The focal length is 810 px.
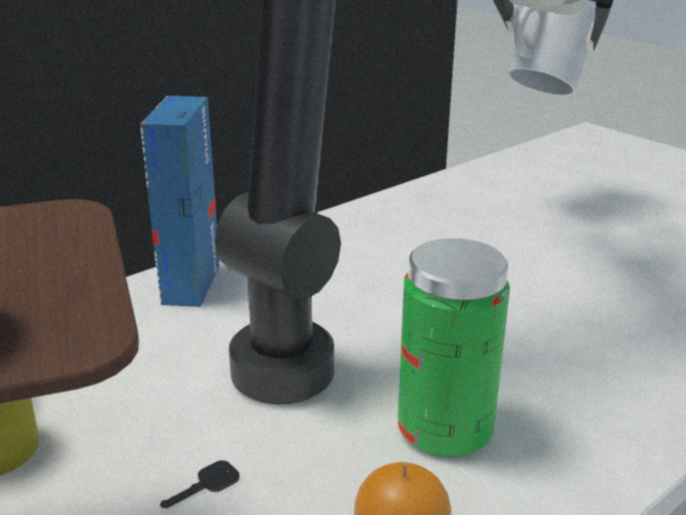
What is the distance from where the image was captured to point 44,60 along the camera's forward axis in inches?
40.03

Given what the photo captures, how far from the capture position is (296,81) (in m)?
0.569

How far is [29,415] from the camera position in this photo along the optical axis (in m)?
0.595

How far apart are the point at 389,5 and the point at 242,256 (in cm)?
86.9

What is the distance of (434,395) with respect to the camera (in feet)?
1.889

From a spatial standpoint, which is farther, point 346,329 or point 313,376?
point 346,329

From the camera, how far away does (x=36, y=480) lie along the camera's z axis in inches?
22.84

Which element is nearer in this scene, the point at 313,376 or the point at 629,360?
the point at 313,376

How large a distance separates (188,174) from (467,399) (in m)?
0.326

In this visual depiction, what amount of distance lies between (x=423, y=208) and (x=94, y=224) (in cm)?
60.4

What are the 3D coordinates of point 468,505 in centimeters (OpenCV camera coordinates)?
(8.6, 17.1, 56.0)

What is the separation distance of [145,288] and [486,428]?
0.393 meters

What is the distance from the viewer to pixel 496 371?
581mm

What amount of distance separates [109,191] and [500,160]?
0.555m

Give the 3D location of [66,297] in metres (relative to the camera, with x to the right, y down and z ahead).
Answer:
(-0.131, 0.019, 0.385)

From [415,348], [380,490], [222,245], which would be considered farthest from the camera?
[222,245]

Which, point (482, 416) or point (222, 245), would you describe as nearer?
point (482, 416)

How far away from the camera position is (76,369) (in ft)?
1.093

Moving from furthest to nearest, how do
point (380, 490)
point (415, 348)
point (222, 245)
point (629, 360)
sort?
point (629, 360)
point (222, 245)
point (415, 348)
point (380, 490)

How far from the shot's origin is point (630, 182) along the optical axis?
3.580 ft

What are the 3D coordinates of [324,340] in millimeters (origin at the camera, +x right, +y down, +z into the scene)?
(-15, 69, 680)

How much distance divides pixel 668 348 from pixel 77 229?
533 mm

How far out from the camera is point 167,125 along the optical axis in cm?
71.1
